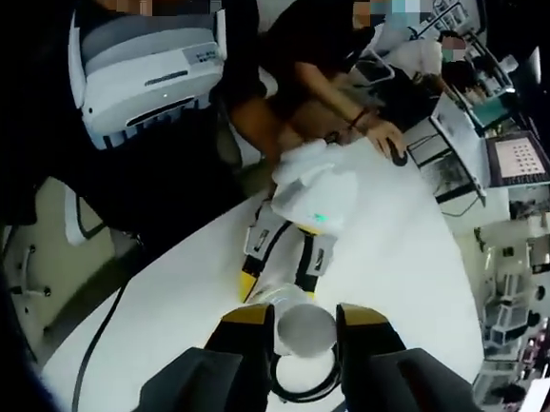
(1) Would you say the surface at 453,276 sits under 0.2 m away from the camera? Answer in JSON.
Solution: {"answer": false}
(2) Along the viewing direction, how far away is the surface at 245,160? I need it in metres. No need to be exact. Answer in JSON.
Solution: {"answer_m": 0.52}
(3) Figure out the depth difference between the surface at 423,346 and the closer surface at 333,149
I need it in metres. No need to be exact. Answer in JSON.
Solution: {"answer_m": 0.14}
(4) closest to cam between the surface at 332,260 and the surface at 216,268? Answer in JSON.
Solution: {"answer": "surface at 216,268"}
(5) Let me know the depth of the surface at 422,194. I need it in metres. No need to be exact. Answer in JSON.
Solution: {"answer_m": 0.41}
